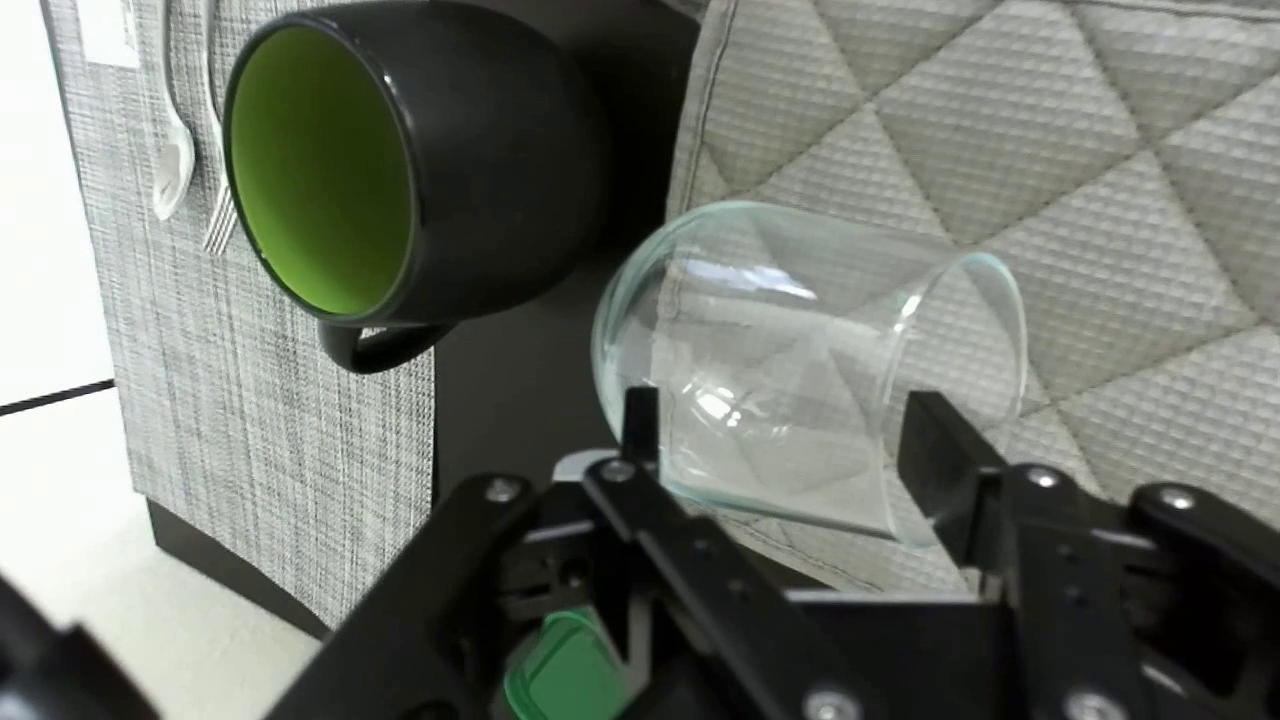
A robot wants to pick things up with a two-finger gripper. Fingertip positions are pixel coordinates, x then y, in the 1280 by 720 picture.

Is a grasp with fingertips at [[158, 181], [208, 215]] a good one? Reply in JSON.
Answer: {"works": true}

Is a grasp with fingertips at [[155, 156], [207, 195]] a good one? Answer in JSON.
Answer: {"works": true}

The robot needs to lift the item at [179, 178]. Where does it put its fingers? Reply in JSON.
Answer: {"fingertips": [[148, 174], [219, 196]]}

